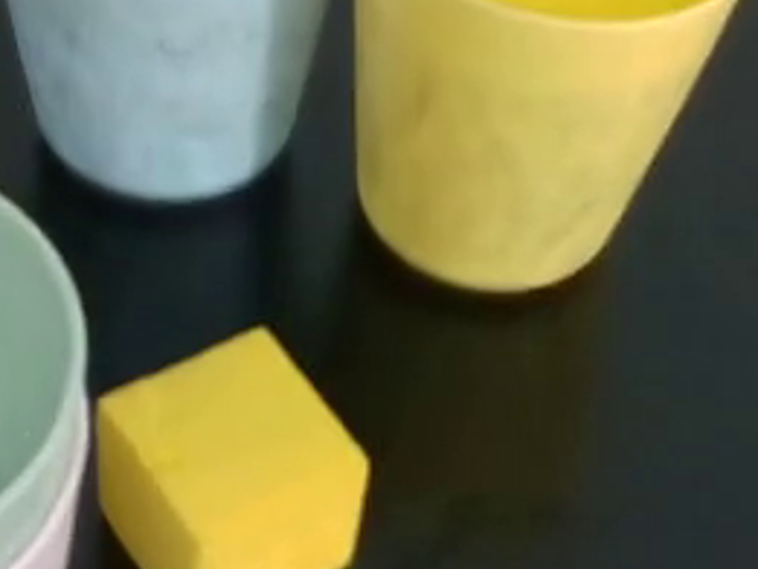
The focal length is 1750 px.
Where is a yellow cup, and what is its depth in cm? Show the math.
Position in the image: (550, 50)
Edges: (355, 33), (721, 33)
Apparent size = 721 - 355 = 366 px
Real size ≈ 7.1 cm
Distance from the camera = focal length * real size / apparent size = 1750 * 7.1 / 366 = 33.9 cm
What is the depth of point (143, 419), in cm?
31.2
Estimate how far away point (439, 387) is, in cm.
37.2
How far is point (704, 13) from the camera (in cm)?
32.2
